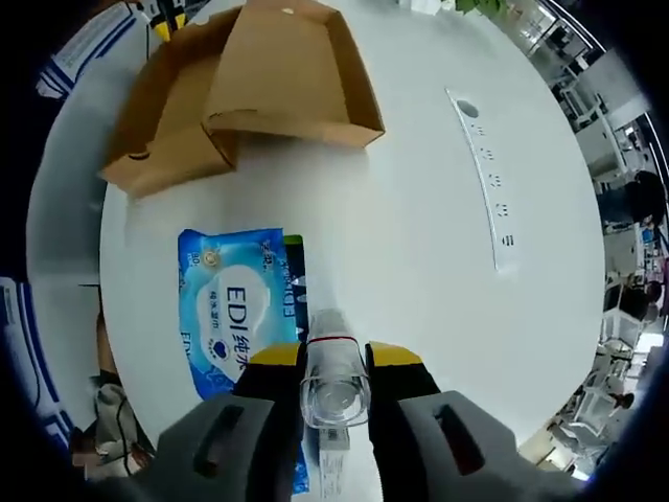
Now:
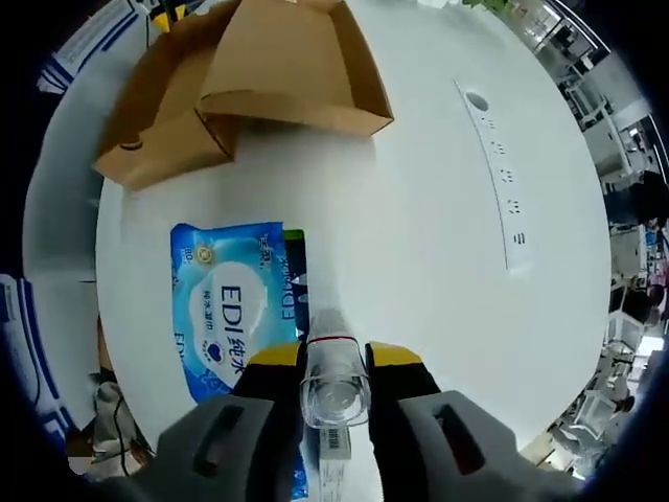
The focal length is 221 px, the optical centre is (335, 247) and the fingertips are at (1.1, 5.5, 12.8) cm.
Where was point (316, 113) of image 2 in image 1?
[312, 127]
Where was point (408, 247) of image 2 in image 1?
[399, 251]
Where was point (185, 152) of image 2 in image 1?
[191, 162]
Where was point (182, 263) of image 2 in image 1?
[189, 266]
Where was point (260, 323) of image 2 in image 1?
[264, 321]
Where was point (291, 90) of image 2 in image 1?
[290, 107]
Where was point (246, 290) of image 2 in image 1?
[250, 291]
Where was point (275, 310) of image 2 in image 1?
[277, 308]
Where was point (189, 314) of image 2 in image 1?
[196, 314]
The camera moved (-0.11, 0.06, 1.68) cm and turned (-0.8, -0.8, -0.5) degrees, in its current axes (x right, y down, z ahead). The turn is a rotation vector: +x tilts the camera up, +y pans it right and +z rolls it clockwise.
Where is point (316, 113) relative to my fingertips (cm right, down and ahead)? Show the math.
In image 1: (312, 127)
Lens distortion: too large to triangulate
Depth by eye ≈ 14.7 cm
Right of the camera ≈ -1.4 cm
Down from the camera ≈ -10.3 cm
Offset = (right, down, depth) - fingertips = (-1.4, -10.3, 14.7) - (1.1, 5.5, 12.8) = (-2.5, -15.8, 1.9) cm
Between the fingers? no
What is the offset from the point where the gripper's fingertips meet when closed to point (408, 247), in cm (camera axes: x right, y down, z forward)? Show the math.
In image 1: (399, 251)
Lens distortion: small
Corrected for the turn = (399, 251) rotated by (0.8, 0.8, 0.5) degrees = (402, 248)
Disparity in x = 402 - 408 = -6 px, too small to triangulate
Depth by eye ≈ 20.1 cm
Right of the camera ≈ 6.9 cm
Down from the camera ≈ 0.0 cm
Offset = (right, down, depth) - fingertips = (6.9, 0.0, 20.1) - (1.1, 5.5, 12.8) = (5.8, -5.5, 7.3) cm
Between the fingers? no
